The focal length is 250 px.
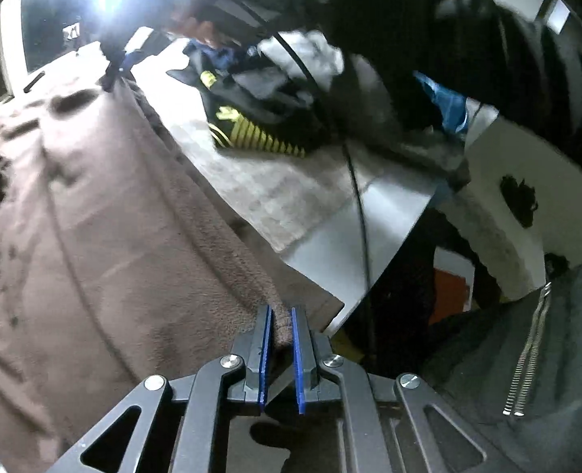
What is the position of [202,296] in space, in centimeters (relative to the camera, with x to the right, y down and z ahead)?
(-5.5, 3.7, 14.4)

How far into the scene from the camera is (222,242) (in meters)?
0.153

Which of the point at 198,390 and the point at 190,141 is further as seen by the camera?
the point at 190,141

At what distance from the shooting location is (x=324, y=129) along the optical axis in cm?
26.1

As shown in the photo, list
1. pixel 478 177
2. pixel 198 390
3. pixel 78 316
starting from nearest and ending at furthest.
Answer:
pixel 198 390, pixel 78 316, pixel 478 177

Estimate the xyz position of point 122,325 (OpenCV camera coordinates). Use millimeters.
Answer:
(-110, 57, 128)

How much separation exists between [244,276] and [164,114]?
0.250m

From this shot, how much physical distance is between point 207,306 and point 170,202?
84 millimetres

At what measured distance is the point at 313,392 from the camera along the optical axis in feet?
0.211

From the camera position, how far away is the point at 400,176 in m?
0.299

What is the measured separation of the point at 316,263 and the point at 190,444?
0.172 meters

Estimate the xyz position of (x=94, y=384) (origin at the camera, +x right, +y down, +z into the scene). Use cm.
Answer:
(-12.6, 9.4, 10.0)

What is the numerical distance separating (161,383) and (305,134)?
254 millimetres

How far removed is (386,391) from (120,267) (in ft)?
0.579

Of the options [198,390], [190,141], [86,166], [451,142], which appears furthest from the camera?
[451,142]

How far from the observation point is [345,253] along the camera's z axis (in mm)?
215

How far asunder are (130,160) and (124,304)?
0.136 meters

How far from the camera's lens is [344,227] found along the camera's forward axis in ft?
0.753

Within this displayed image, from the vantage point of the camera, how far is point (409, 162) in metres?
0.310

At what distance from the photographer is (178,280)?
0.485ft

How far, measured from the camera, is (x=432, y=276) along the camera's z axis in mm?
640

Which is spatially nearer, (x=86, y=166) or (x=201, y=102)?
(x=86, y=166)

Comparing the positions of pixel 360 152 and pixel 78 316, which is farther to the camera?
pixel 360 152
